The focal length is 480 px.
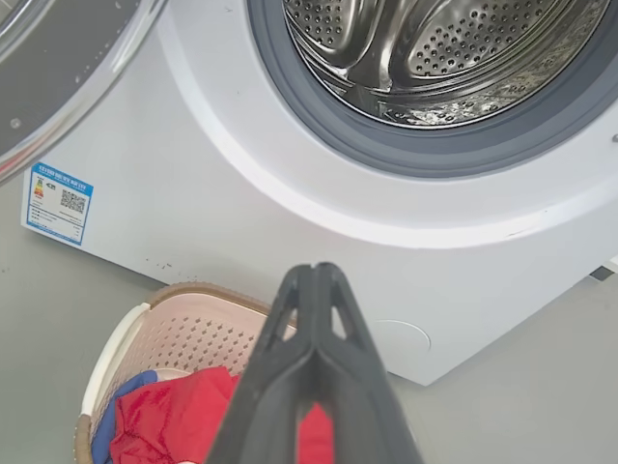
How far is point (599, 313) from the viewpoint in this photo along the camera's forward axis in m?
1.17

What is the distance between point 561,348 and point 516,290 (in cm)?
56.9

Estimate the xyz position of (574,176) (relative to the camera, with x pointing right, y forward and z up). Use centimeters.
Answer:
(26.4, 46.6, 5.6)

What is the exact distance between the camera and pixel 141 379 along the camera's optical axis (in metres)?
0.50

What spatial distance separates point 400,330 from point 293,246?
0.20 meters

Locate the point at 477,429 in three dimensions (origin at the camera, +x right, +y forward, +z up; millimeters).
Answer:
(270, 740, -319)

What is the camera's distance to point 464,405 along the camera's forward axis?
76.1 centimetres

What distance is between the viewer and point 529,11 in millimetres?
721

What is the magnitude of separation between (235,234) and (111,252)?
0.567 ft

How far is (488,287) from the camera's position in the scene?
1.821 ft

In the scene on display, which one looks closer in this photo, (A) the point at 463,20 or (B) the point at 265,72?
(B) the point at 265,72

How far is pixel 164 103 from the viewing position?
451mm

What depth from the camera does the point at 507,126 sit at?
1.525 feet

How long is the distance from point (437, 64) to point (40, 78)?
665mm

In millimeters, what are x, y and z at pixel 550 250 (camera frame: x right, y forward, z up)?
(263, 507, -21)

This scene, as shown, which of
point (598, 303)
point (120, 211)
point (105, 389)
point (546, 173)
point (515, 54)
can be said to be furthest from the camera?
point (598, 303)

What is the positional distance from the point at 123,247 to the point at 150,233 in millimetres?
50

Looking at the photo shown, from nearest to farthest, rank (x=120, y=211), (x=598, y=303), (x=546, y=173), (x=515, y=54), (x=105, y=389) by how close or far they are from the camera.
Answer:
(x=105, y=389) < (x=546, y=173) < (x=120, y=211) < (x=515, y=54) < (x=598, y=303)

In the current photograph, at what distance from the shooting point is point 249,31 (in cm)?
42.0

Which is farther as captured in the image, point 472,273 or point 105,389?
point 472,273

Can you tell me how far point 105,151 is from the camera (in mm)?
497

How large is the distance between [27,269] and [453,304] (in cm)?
52.8

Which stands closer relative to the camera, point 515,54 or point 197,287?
point 197,287
